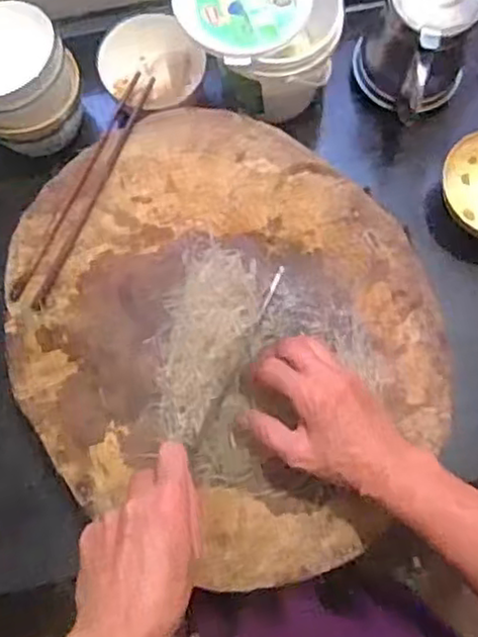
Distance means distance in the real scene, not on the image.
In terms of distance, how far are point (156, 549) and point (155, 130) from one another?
387 millimetres

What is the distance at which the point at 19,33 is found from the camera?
619mm

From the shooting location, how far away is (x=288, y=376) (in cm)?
50.7

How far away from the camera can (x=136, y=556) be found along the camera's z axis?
0.43 meters

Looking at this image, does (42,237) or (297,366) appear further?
(42,237)

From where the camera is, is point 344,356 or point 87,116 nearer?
point 344,356

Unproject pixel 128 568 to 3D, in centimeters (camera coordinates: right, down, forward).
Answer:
(-6.9, 15.6, 43.1)

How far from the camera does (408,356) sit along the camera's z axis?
23.72 inches

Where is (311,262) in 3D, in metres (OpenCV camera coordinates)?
(0.066, -0.051, 0.619)

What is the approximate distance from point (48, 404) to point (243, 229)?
23.0 centimetres

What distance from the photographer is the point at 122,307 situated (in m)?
0.61

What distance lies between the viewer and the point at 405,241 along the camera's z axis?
2.046 ft

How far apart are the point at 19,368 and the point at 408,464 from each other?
33.4cm

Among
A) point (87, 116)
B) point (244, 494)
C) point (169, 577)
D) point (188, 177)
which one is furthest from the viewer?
point (87, 116)

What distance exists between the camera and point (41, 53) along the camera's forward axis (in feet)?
2.06

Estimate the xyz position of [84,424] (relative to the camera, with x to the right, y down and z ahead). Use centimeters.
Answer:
(-13.1, 9.0, 58.5)

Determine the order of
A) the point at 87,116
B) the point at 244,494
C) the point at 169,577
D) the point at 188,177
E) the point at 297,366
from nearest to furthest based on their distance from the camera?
the point at 169,577 → the point at 297,366 → the point at 244,494 → the point at 188,177 → the point at 87,116

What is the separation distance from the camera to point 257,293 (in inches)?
23.40

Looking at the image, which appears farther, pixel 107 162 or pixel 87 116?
pixel 87 116

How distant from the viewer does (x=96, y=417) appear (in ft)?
1.92

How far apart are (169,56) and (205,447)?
0.39 m

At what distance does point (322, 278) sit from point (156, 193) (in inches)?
6.78

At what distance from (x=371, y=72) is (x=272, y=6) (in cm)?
13.9
